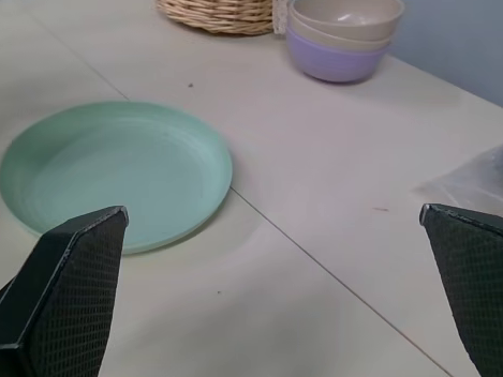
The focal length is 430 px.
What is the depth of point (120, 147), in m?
0.405
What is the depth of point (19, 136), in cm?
38.6
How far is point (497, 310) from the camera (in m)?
0.075
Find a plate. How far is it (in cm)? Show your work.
Pixel: (147, 157)
Edge pixels: (8, 149), (223, 197)
Size in the image = √((223 - 8)² + (197 - 149)²) = 220 px
Physical size ≈ 19.7 cm
Depth = focal length · physical size / size in the image = 430 · 19.7 / 220 = 38.5 cm
